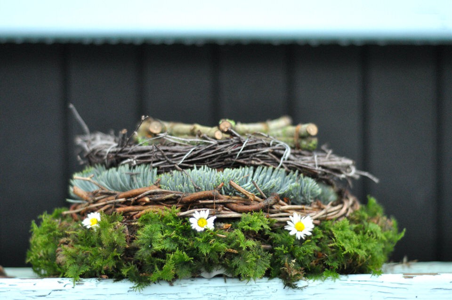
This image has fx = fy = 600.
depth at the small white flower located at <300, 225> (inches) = 17.9
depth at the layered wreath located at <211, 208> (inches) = 18.1
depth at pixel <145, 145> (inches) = 19.9
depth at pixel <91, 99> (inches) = 24.9
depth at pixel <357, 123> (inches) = 25.3
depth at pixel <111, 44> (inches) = 24.7
